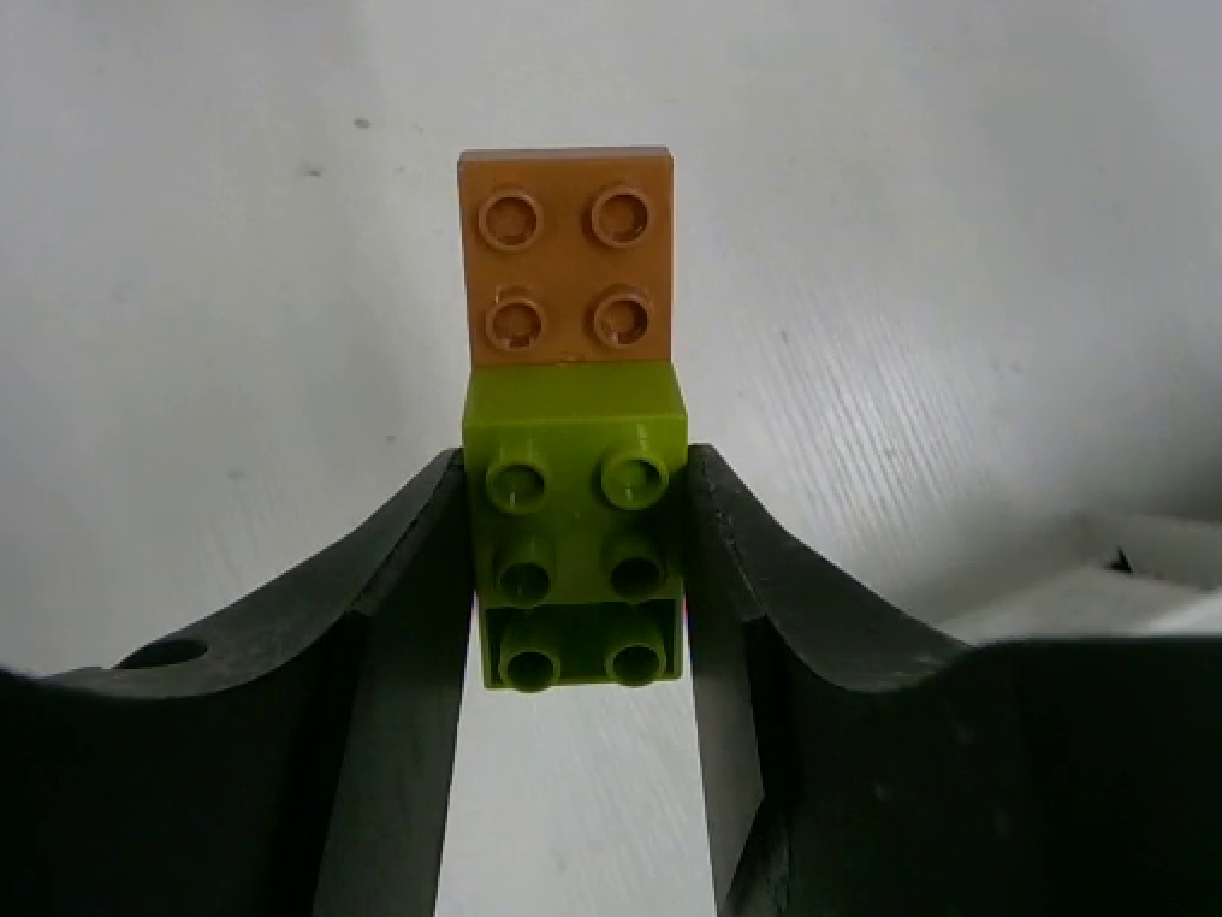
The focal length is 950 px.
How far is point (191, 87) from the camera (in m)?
0.377
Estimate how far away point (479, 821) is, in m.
0.346
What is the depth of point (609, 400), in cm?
13.7
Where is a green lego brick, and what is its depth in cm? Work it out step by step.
Location: (576, 446)
Endpoints: (572, 364), (587, 681)
Apparent size = √((587 − 572)² + (681 − 364)²) = 317 px
True size ≈ 4.8 cm
Distance from the camera = focal length × true size / apparent size = 950 × 4.8 / 317 = 14.4 cm
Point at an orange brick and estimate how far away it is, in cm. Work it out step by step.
Location: (566, 229)
Endpoints: (564, 149), (571, 361)
Apparent size = √((571 − 564)² + (361 − 149)²) = 212 px
True size ≈ 3.2 cm
Distance from the camera = focal length × true size / apparent size = 950 × 3.2 / 212 = 14.3 cm
